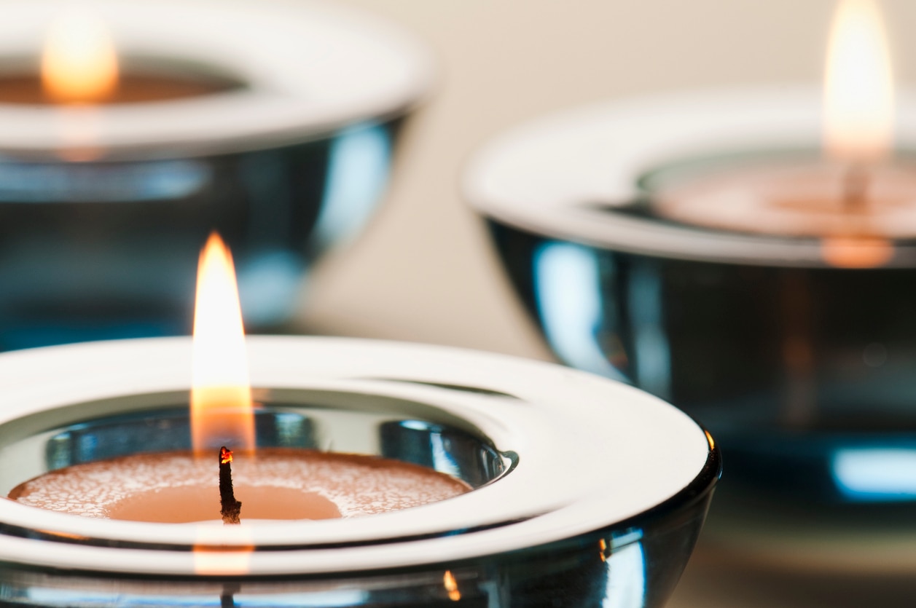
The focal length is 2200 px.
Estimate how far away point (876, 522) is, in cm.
21.8
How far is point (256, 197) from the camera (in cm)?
24.9
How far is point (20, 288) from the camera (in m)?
0.25
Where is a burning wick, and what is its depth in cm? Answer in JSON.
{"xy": [227, 490], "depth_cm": 17.2}
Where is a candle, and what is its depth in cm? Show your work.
Location: (251, 482)
Edge pixels: (9, 493), (467, 486)
Size in pixels = sqrt((467 - 9)**2 + (493 - 486)**2) = 458 px
Physical size ~ 3.7 cm
Distance = focal length * physical size / size in pixels = 2200 * 3.7 / 458 = 17.8 cm
